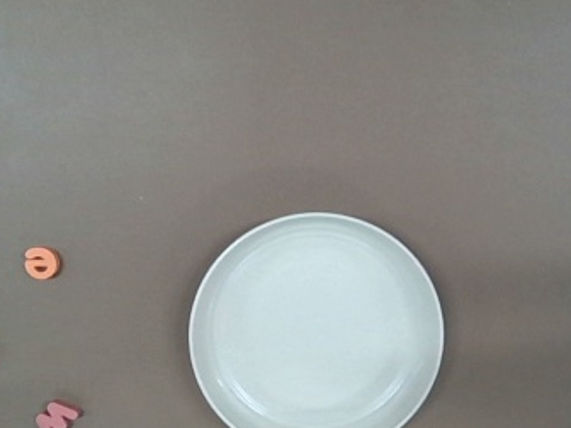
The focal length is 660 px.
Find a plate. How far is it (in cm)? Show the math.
Location: (316, 320)
Edge pixels: (189, 335), (442, 335)
Size in the image = 442 − 189 = 253 px
True size ≈ 19.8 cm
Distance from the camera = focal length × true size / size in the image = 660 × 19.8 / 253 = 51.7 cm
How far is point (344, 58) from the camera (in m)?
0.502
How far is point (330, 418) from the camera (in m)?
0.541
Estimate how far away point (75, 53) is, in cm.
50.0
